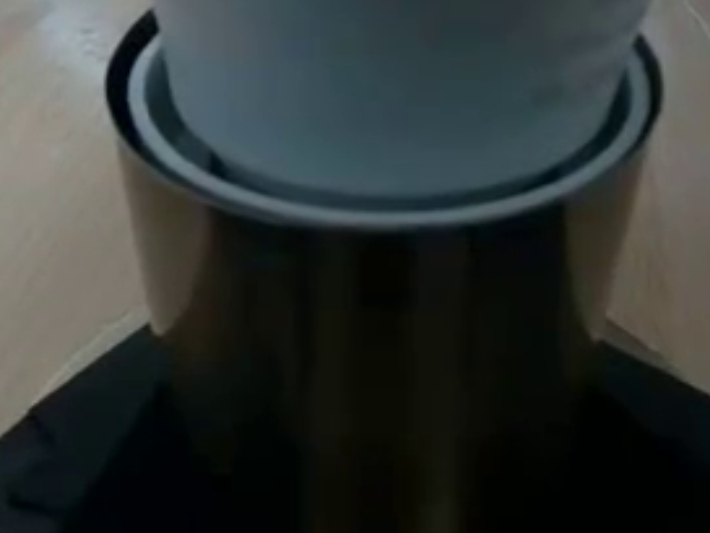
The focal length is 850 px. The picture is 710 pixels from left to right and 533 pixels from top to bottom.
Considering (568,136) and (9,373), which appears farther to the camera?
(9,373)

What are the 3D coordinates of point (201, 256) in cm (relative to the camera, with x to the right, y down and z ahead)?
(-1.2, -0.1, 6.2)

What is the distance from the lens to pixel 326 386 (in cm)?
6.5

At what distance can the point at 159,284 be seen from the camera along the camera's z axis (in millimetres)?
70

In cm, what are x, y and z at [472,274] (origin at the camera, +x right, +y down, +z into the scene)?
(0.8, 0.0, 5.9)

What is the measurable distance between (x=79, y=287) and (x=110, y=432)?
0.092 metres

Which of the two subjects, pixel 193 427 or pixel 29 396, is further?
pixel 29 396

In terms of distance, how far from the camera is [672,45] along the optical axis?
0.752ft

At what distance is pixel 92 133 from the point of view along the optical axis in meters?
0.198

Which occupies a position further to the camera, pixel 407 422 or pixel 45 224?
pixel 45 224

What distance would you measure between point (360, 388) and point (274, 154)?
0.063 feet

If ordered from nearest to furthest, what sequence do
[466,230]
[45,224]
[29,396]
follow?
[466,230]
[29,396]
[45,224]

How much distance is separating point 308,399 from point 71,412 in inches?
0.92

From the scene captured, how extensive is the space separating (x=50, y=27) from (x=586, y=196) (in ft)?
0.728

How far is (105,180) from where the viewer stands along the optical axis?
184 mm

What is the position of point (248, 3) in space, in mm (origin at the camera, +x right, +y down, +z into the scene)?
(-7, -17, 52)

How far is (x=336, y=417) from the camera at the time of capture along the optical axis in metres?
0.067

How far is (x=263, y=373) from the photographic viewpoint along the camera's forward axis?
6.7cm

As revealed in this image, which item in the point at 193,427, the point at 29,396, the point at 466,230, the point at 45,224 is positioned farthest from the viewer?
the point at 45,224

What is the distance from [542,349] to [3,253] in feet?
0.425

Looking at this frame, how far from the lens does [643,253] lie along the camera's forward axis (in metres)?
0.165

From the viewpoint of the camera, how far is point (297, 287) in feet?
0.196
